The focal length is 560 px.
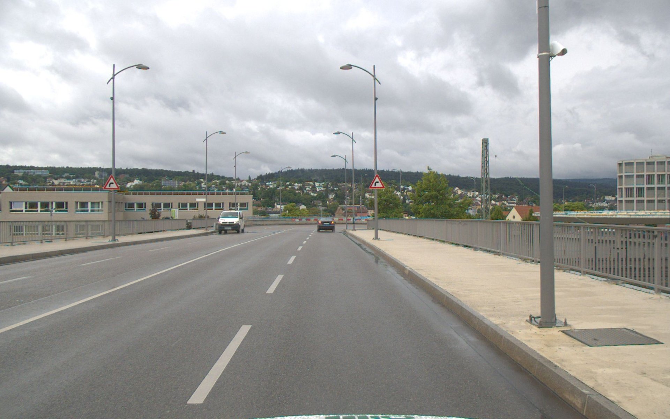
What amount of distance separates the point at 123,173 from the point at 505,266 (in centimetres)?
2188

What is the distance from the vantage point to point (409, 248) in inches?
798

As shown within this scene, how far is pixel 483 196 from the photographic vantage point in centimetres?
4612

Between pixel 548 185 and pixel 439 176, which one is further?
pixel 439 176

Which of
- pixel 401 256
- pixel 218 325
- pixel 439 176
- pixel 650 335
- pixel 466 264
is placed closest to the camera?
pixel 650 335

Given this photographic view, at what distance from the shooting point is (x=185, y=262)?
646 inches

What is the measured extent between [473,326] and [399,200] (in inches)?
2203

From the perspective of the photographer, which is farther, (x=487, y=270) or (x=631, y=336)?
(x=487, y=270)

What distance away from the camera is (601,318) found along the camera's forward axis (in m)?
6.97

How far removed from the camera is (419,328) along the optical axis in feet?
23.7

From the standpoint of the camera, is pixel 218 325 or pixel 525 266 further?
pixel 525 266

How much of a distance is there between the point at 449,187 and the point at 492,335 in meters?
49.8

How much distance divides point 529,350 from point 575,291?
3.94 metres

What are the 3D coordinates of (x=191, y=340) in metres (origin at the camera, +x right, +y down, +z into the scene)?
(-1.69, 1.46, 6.40)

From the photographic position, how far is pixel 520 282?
1030 cm

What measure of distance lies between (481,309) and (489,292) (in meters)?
1.54

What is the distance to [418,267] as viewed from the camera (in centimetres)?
1353

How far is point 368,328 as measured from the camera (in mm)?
7226

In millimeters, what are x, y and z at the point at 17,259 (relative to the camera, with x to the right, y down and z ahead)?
(-10439, 1635, 18237)

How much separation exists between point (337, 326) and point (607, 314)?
11.3 feet

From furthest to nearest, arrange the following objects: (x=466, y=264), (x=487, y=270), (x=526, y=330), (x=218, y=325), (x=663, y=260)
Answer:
(x=466, y=264) → (x=487, y=270) → (x=663, y=260) → (x=218, y=325) → (x=526, y=330)

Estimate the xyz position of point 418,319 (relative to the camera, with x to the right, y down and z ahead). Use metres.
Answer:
(1.10, 1.51, 7.89)

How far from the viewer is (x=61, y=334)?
22.4ft
